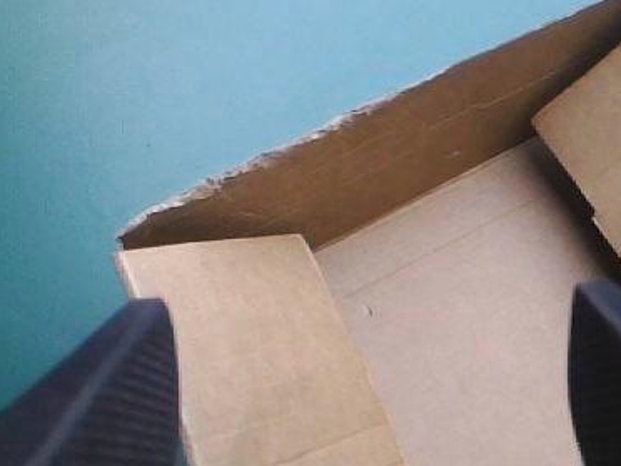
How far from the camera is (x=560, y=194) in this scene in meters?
0.441

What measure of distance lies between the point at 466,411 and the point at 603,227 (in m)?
0.112

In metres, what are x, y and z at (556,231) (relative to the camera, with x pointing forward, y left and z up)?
(0.434, -0.130, 0.001)

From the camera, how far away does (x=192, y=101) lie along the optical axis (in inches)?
18.63

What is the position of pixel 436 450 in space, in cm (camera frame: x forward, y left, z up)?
(39.6, -5.9, -10.0)

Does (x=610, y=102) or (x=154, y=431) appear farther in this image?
(x=610, y=102)

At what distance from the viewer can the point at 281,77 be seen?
477 millimetres

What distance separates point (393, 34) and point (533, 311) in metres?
0.183

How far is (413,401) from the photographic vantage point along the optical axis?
1.328 feet

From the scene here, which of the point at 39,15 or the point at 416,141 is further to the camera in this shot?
the point at 39,15

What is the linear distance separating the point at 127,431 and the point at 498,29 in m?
0.428

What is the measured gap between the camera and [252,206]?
35.2cm

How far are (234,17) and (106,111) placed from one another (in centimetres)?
9.5

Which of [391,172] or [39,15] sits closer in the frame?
[391,172]

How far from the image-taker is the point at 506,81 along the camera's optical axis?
1.220 ft

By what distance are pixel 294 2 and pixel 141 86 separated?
0.347 feet

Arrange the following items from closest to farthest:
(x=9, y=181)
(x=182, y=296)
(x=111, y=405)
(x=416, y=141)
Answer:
1. (x=111, y=405)
2. (x=182, y=296)
3. (x=416, y=141)
4. (x=9, y=181)

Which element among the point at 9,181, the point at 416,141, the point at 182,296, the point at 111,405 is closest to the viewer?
the point at 111,405

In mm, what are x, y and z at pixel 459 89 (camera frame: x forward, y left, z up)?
(357, -66, 63)

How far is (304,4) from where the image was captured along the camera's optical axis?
495 millimetres

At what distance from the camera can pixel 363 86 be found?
18.58 inches

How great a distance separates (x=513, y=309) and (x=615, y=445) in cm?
32.4

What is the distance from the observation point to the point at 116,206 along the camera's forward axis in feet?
1.480
